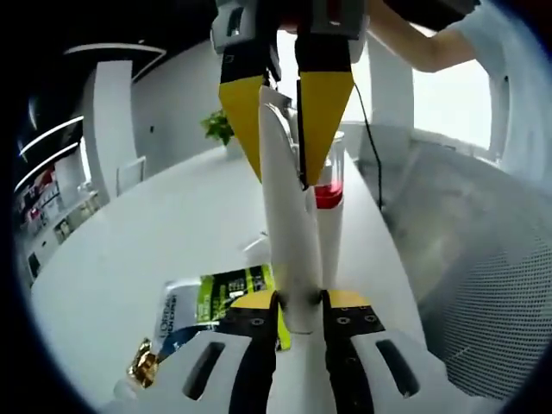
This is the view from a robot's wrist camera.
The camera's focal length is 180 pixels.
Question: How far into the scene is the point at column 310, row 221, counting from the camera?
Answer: About 3.2 in.

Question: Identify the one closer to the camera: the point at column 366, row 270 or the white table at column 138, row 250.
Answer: The point at column 366, row 270.

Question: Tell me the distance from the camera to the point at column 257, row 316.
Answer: About 2.9 in.

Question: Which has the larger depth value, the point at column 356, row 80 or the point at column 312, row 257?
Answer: The point at column 356, row 80.

